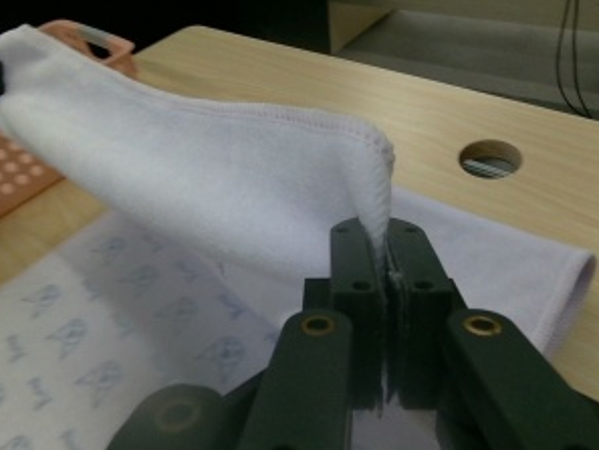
need distance the spot at pixel (27, 414) to the spot at pixel (368, 17)
I need it in metres. Round it. Just the number. Answer: 2.05
How far is the spot at pixel (234, 220) located from the spot at pixel (49, 63) (metres)? Round it. Just the number. Answer: 0.19
How much more distant from the viewpoint is the spot at pixel (432, 13) than the spot at pixel (234, 220) (metres)? Round it. Just the number. Answer: 1.31
How far does the spot at pixel (29, 277) lie from the point of view of this shot (metres)? Round it. Just the number. Answer: 0.37
Depth reading at the spot at pixel (368, 17) (metres)? Round it. Just the number. Answer: 1.97
How much distance lies between the spot at pixel (29, 277) and the spot at pixel (432, 13), point to point (metres)? Round it. Just the number. Answer: 1.49
Tell me the distance from the viewpoint to the spot at pixel (27, 414). I need it in metres. Round it. Just the number. Answer: 0.28
Which of these is closer to the viewer: the spot at pixel (146, 317) or the spot at pixel (49, 63)? Answer: spot at pixel (49, 63)
